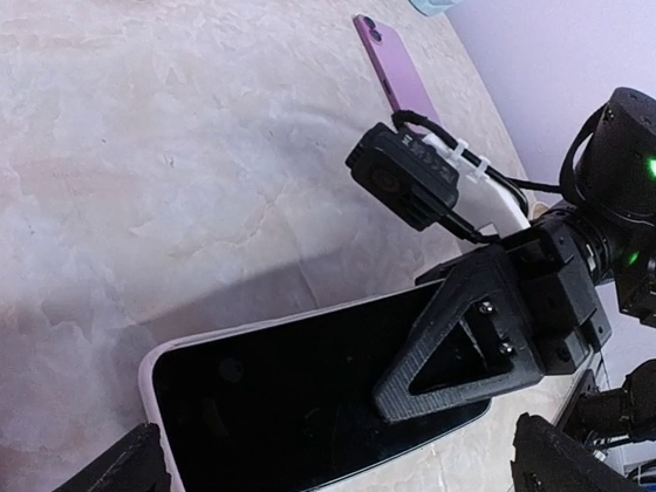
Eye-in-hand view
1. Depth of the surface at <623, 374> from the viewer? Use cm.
Roughly 56.4 centimetres.
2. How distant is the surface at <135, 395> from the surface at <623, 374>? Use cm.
Best guess: 73.8 centimetres.
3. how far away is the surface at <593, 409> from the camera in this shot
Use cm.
It's 40.0 centimetres away.
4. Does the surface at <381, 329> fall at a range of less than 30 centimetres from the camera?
Yes.
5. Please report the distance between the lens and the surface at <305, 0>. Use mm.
The surface at <305, 0> sits about 335 millimetres away.
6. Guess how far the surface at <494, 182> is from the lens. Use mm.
190 millimetres, roughly.
